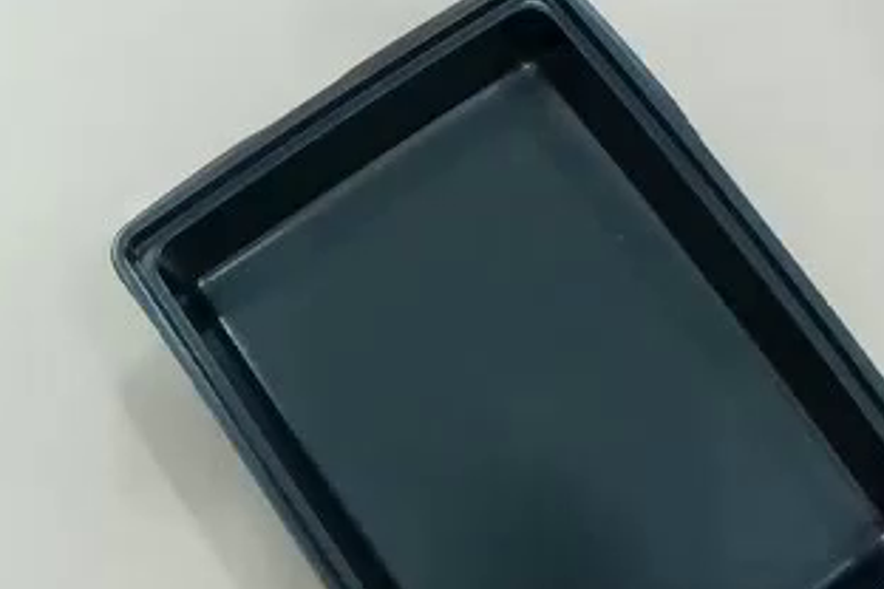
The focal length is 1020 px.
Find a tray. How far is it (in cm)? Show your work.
Location: (548, 406)
Endpoints: (317, 568), (778, 249)
Size in pixels = √((778 - 317)² + (568 - 249)²) = 561 px
Physical size ≈ 13.6 cm
Depth = focal length · physical size / size in pixels = 1020 · 13.6 / 561 = 24.7 cm
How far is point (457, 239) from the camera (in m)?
0.27
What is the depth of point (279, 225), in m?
0.28
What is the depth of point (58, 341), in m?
0.28
